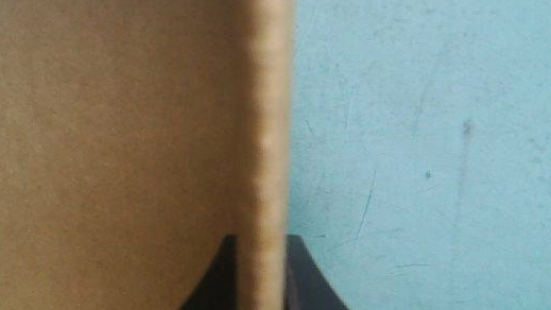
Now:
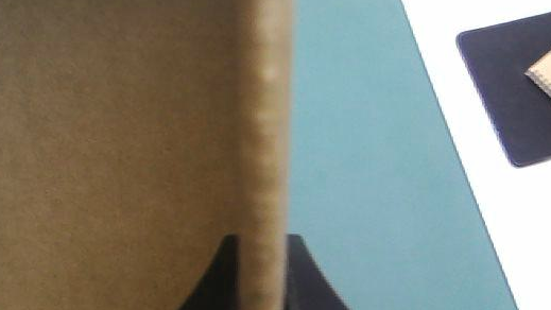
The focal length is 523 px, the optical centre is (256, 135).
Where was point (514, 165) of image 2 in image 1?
out of view
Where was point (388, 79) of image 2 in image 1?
out of view
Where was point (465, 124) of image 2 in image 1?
out of view
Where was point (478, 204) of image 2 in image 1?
out of view
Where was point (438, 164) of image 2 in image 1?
out of view
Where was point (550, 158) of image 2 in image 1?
out of view
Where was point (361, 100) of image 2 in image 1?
out of view
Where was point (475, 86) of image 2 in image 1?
out of view
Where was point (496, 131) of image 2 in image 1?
out of view
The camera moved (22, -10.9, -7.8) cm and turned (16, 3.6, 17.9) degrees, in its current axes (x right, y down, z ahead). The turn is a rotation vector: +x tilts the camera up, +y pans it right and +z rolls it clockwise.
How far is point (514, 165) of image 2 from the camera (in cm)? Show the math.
In image 1: out of view, so can't triangulate
Estimated depth ≈ 45.1 cm
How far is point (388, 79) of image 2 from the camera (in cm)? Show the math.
In image 1: out of view, so can't triangulate
Estimated depth ≈ 48.4 cm
